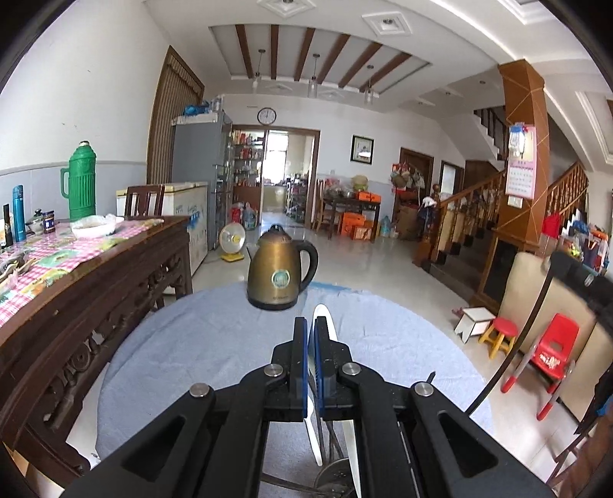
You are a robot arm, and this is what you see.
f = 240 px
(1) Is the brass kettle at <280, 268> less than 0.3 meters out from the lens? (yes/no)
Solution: No.
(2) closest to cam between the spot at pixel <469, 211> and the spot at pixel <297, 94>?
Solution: The spot at pixel <469, 211>.
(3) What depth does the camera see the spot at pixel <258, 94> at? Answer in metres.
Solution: 3.56 meters.
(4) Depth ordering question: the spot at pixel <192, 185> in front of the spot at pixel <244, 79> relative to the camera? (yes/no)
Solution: Yes.
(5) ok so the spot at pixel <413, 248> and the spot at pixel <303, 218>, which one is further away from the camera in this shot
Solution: The spot at pixel <303, 218>.
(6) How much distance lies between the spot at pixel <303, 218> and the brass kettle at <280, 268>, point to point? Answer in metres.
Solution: 4.29 meters.
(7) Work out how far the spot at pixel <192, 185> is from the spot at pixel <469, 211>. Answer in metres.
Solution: 3.50 meters.
